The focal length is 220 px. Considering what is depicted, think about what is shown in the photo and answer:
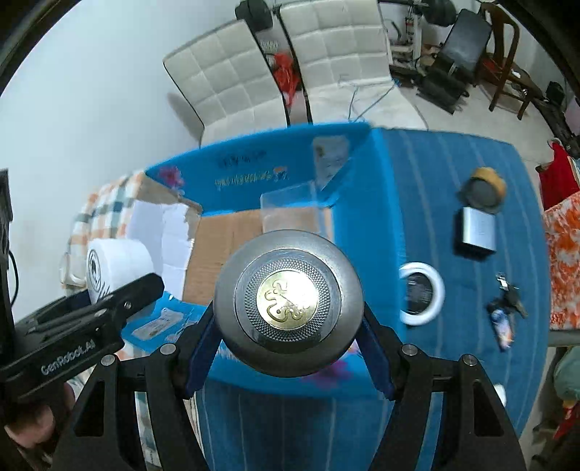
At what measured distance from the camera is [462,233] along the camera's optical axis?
0.236 meters

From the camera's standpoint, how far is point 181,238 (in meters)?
0.332

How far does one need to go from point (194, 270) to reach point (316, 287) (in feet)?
0.992

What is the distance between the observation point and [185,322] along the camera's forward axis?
0.900ft

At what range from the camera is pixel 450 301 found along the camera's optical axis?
23.2cm

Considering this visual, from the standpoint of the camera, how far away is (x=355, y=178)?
0.238 meters

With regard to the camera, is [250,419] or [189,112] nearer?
[250,419]

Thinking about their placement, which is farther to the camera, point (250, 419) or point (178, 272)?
point (178, 272)

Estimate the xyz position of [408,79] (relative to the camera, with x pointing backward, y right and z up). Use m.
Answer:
(-1.157, 0.901, 1.261)

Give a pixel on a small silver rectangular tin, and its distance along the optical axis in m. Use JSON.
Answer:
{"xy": [477, 232], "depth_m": 0.216}

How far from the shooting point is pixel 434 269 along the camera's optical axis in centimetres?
24.9

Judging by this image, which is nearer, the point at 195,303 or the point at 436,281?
the point at 436,281

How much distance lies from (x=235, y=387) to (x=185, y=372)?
0.901ft

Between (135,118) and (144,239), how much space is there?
0.805m

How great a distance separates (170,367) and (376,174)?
21.7cm

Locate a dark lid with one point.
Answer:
(484,190)

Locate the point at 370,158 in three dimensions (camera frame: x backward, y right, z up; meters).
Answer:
(-0.206, 0.083, 0.090)

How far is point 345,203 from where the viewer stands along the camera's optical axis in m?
0.268

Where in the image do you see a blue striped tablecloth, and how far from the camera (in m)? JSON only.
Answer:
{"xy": [453, 163], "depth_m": 0.269}

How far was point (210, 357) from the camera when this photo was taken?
3.33 inches
